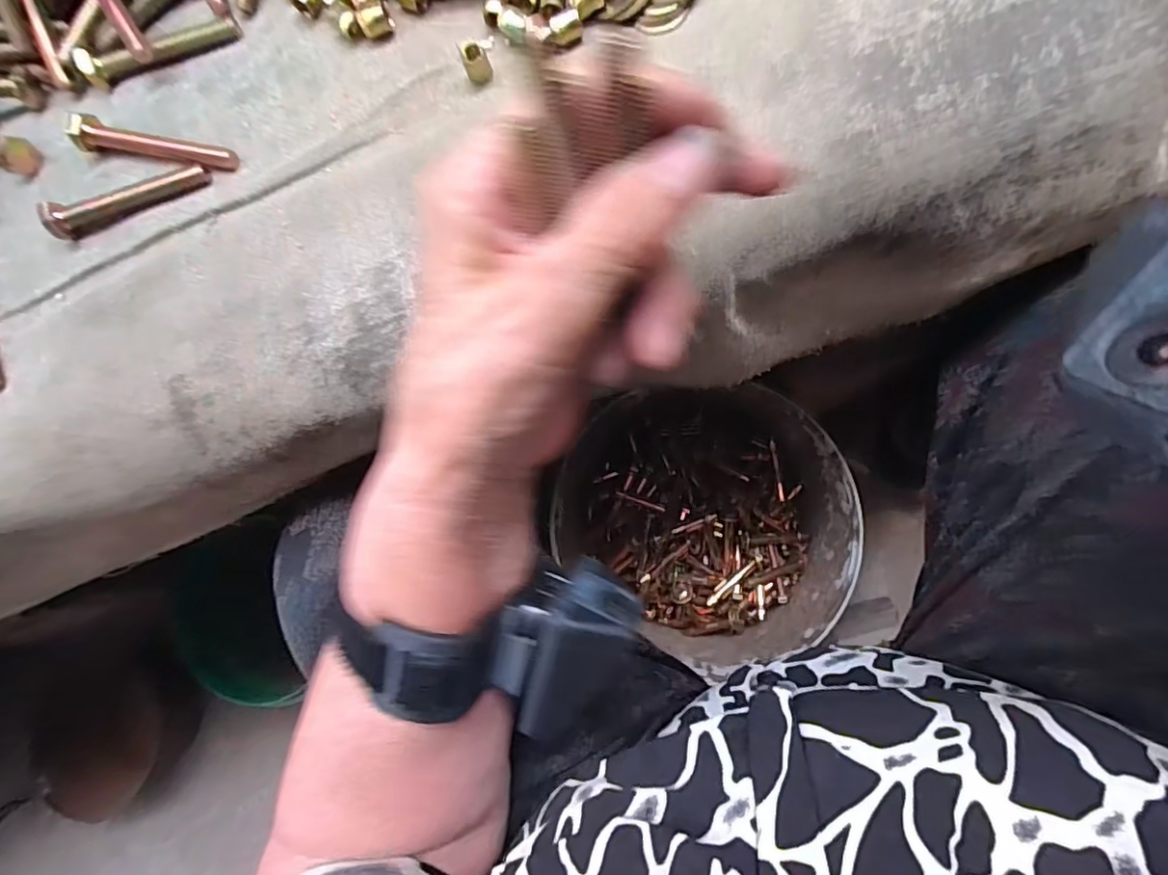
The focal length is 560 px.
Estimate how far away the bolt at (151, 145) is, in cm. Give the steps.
Opposite edges: (67, 126), (238, 168)
Physical size ≈ 7.1 cm
Size in the image = √((238 − 67)² + (168 − 126)²) = 176 px
Distance = focal length × physical size ÷ size in the image = 560 × 7.1 ÷ 176 = 22.6 cm
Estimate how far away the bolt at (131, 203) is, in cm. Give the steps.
Opposite edges: (41, 223), (211, 180)
Physical size ≈ 7.0 cm
Size in the image = √((211 − 41)² + (223 − 180)²) = 175 px
Distance = focal length × physical size ÷ size in the image = 560 × 7.0 ÷ 175 = 22.4 cm
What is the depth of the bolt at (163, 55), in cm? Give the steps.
Opposite edges: (76, 71), (241, 36)
Physical size ≈ 6.9 cm
Size in the image = √((241 − 76)² + (71 − 36)²) = 169 px
Distance = focal length × physical size ÷ size in the image = 560 × 6.9 ÷ 169 = 22.9 cm
